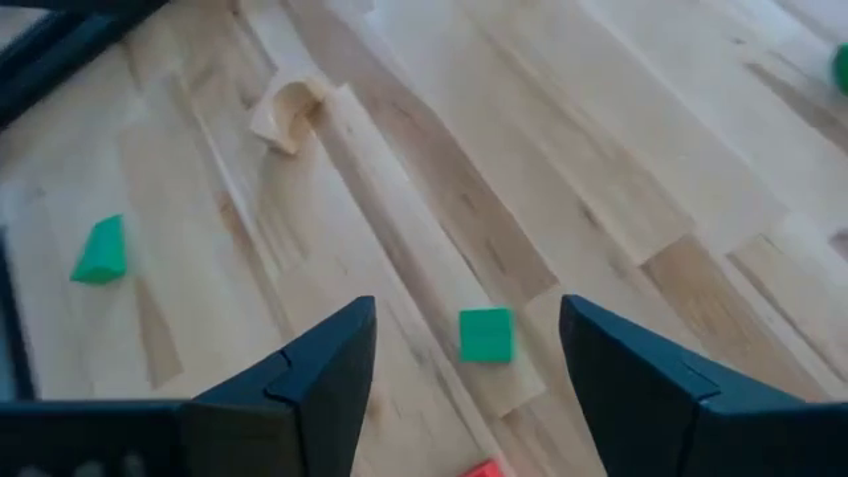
In the photo, the green cube at x=484, y=335 is found to the right of the gripper.
The estimated depth of the green cube at x=484, y=335 from the camera is 9.9 inches.
